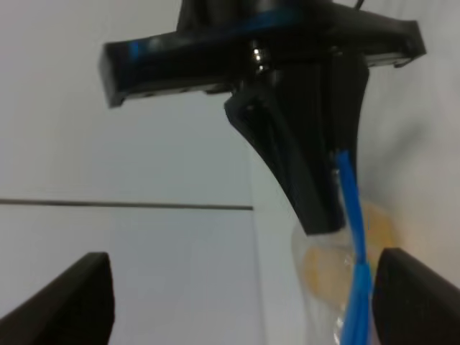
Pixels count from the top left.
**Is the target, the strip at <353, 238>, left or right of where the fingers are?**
For the strip at <353, 238>, it's right.

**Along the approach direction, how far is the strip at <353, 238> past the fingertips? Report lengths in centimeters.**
About 8.9 cm along the axis.

